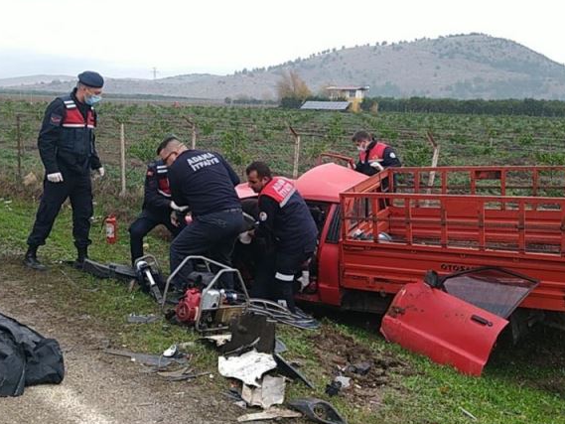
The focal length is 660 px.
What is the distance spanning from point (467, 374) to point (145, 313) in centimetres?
273

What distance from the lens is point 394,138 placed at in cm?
2535

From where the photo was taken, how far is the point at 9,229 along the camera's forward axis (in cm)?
868

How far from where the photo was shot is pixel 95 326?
541cm

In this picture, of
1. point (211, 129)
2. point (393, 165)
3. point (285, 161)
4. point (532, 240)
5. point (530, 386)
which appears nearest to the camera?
point (530, 386)

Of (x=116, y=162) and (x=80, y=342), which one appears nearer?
(x=80, y=342)

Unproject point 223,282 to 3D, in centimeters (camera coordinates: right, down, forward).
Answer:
(-53, 63, 594)

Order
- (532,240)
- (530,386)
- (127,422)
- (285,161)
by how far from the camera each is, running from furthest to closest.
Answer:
(285,161), (532,240), (530,386), (127,422)

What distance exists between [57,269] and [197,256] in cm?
207

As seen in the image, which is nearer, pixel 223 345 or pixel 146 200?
pixel 223 345

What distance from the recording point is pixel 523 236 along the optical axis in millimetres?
5826

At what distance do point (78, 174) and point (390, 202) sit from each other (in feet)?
11.6

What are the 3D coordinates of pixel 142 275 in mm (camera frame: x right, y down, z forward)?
(-1339, 608, 6309)

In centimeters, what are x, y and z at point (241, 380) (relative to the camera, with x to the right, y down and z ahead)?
(-27, 112, 439)

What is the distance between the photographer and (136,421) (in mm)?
3861

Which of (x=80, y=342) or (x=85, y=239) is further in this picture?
(x=85, y=239)

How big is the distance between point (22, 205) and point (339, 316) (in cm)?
621

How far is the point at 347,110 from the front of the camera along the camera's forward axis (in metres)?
65.4

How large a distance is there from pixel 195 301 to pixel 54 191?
2428mm

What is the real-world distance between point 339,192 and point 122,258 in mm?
2982

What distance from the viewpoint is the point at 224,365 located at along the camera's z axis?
4537 mm

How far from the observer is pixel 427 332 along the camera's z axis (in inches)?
223

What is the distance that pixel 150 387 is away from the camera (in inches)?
170
